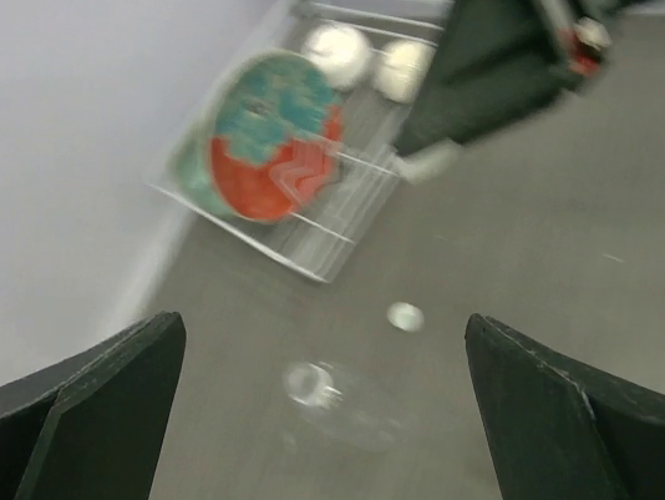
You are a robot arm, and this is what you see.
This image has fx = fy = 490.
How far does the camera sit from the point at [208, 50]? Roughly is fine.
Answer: 81 centimeters.
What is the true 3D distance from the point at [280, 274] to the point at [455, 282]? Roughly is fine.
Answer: 24 centimeters.
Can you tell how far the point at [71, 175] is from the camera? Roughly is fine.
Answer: 66 centimeters.
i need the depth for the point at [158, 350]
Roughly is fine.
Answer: 13 centimeters.
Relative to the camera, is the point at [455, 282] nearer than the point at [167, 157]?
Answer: Yes.
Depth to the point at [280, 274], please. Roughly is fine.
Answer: 68 centimeters.
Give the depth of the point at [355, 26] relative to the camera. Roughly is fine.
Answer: 83 centimeters.
